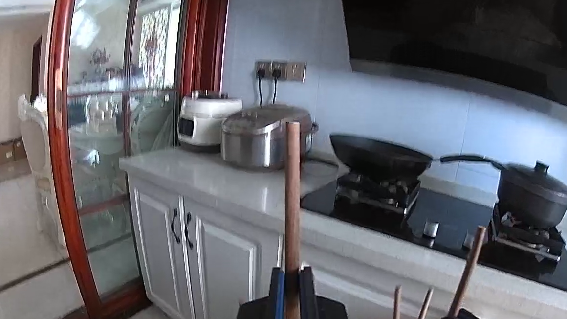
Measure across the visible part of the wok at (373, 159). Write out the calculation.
Actual size ≈ 25.2 cm
Edges: (334, 151), (425, 170)
Size in the image = √((425 - 334)² + (170 - 151)²) = 93 px
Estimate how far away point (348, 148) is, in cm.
76.7
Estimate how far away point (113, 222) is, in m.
1.271
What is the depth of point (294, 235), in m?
0.139
